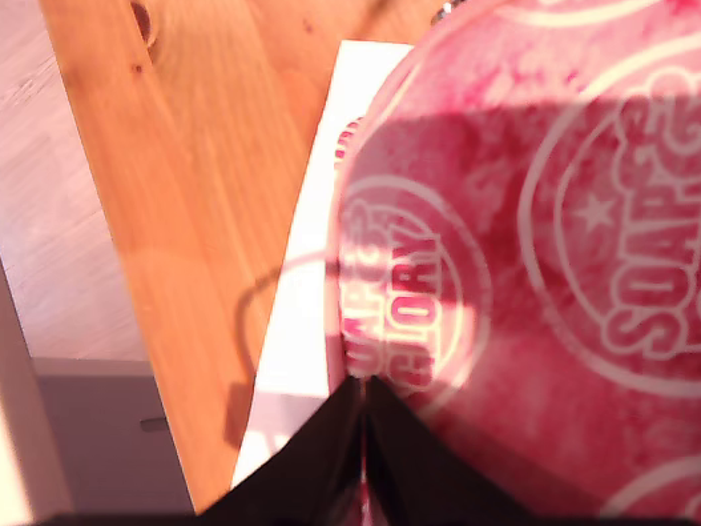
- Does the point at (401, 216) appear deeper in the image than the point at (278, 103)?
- No.
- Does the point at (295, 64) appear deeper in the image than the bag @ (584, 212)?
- Yes.
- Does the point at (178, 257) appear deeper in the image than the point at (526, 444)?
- Yes.
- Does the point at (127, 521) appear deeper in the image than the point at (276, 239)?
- No.
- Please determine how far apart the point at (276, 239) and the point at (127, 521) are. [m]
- 0.143 m
